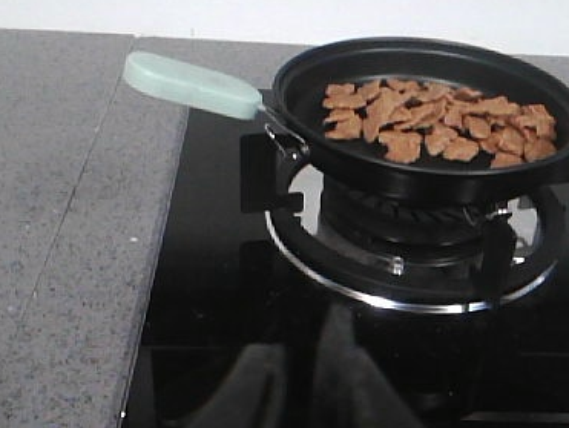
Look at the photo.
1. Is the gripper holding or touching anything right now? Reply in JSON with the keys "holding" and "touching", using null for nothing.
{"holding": null, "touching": null}
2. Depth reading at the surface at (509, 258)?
Roughly 36.9cm from the viewpoint.
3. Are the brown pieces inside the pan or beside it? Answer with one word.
Inside
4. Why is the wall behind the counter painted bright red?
The wall behind the counter is actually white, not red.
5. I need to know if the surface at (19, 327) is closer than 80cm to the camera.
yes
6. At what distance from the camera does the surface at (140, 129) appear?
The camera is 54.4cm from the surface at (140, 129).
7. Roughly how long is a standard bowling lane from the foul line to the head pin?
A standard bowling lane is about 18.3 metres (60 feet) from the foul line to the head pin.
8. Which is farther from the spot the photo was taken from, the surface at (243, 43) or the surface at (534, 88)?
The farther one is the surface at (243, 43).
